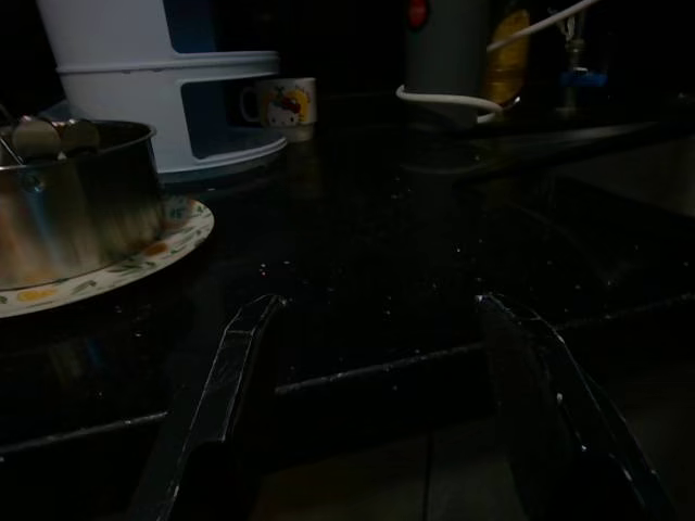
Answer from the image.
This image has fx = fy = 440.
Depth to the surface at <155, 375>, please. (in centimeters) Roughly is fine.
approx. 18 centimeters
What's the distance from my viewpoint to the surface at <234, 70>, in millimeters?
approx. 452 millimeters
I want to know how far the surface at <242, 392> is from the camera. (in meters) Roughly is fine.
approx. 0.07 meters
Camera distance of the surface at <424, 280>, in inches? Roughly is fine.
approx. 10 inches
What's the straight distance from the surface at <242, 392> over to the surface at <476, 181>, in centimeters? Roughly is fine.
approx. 37 centimeters
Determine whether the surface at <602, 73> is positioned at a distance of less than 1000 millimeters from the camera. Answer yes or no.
yes
